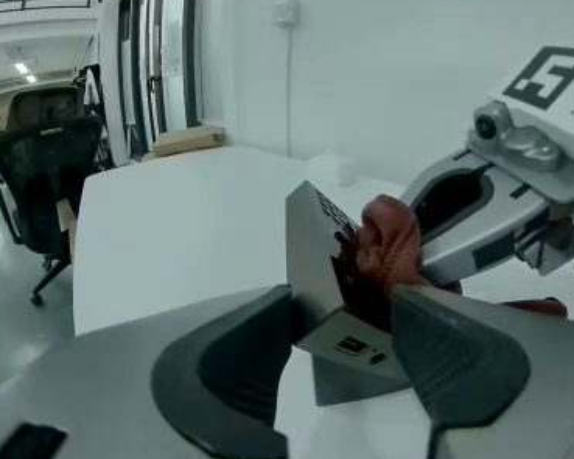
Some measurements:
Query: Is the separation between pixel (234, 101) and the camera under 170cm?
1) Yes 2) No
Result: 1
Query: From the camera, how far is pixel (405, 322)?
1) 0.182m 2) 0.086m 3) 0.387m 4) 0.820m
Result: 2
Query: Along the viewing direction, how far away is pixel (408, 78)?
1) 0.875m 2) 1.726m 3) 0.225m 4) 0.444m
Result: 4
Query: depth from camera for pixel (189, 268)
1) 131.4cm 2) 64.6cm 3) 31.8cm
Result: 3
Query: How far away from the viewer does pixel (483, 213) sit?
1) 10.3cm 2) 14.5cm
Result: 1
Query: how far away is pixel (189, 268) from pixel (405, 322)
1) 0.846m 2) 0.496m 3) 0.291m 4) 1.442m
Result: 3
